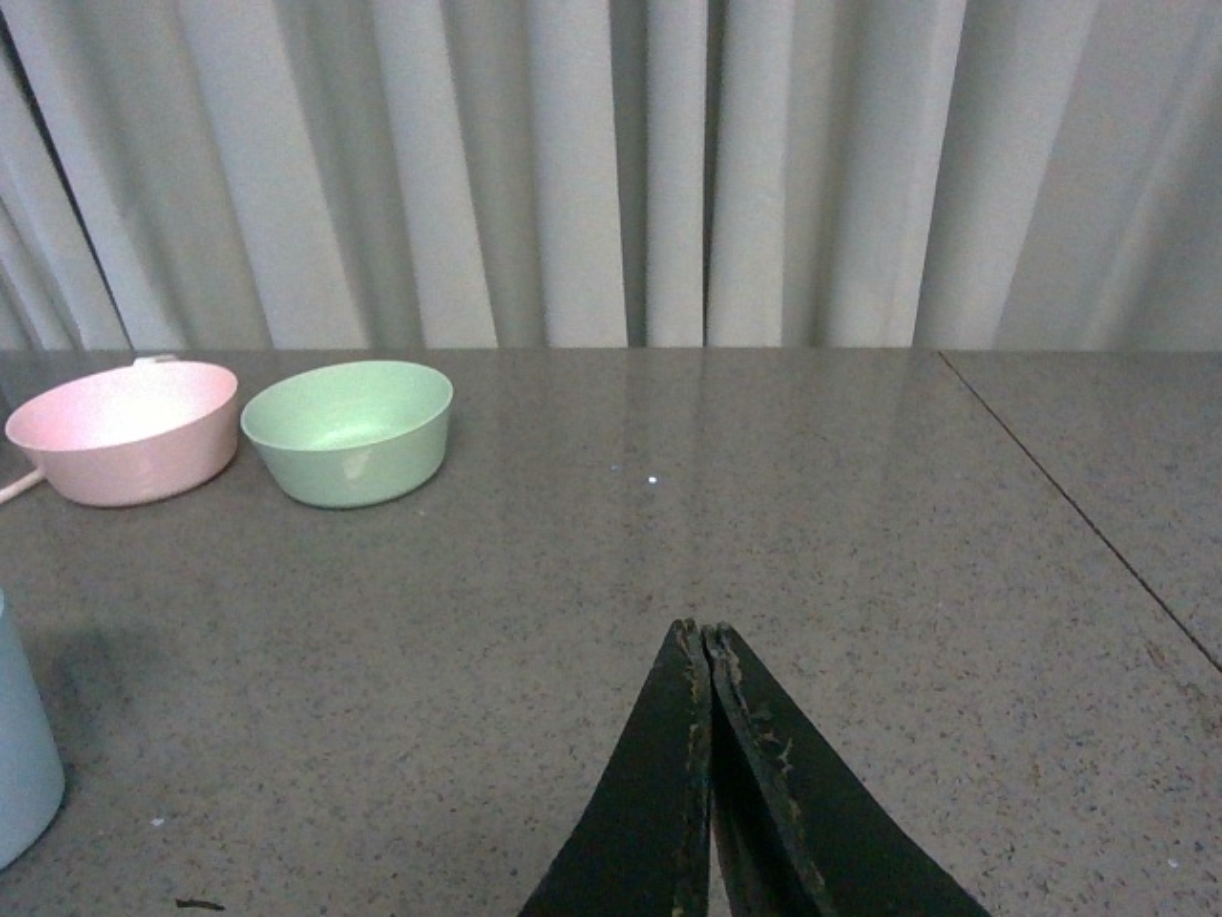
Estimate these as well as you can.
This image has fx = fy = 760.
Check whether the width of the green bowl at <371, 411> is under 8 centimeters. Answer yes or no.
no
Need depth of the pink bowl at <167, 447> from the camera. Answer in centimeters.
roughly 41.5 centimeters
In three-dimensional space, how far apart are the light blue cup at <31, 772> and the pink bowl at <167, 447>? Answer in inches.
roughly 8.2 inches
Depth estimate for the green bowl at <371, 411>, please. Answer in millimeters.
roughly 495 millimeters
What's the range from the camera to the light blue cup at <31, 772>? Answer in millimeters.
roughly 246 millimeters
